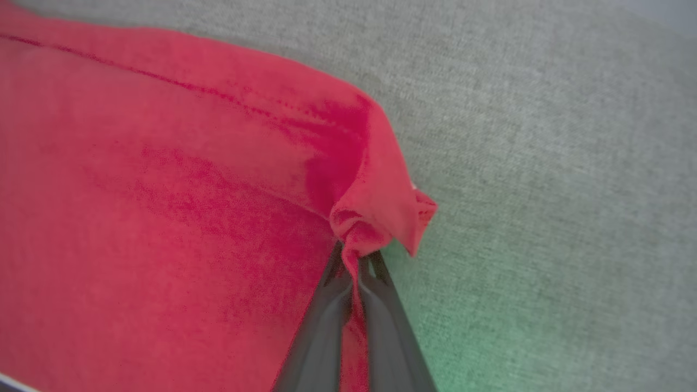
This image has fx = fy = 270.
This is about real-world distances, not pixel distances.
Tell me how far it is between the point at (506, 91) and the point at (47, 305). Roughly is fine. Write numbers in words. One hundred ninety-nine millimetres.
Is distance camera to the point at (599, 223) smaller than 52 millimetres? No.
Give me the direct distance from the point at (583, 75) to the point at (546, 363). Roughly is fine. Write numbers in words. One hundred thirteen millimetres.
